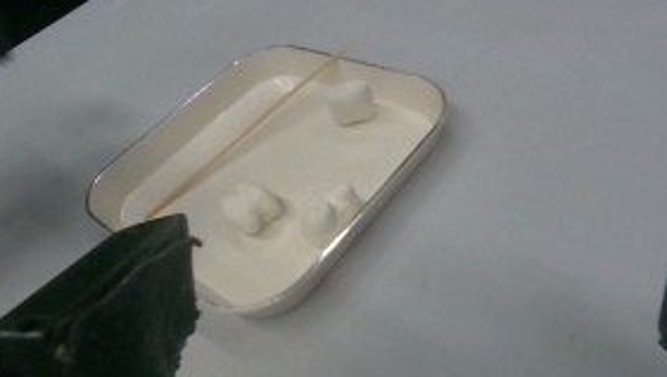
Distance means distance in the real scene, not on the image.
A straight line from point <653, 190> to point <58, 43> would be 48.3 cm long.
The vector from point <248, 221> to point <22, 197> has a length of 17.2 cm.
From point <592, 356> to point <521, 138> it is 11.0 cm.
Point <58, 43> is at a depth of 47.9 cm.
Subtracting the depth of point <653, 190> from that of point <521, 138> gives 4.1 cm.
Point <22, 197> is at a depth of 32.2 cm.
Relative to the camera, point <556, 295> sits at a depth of 17.9 cm.
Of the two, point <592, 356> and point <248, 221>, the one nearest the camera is point <592, 356>.
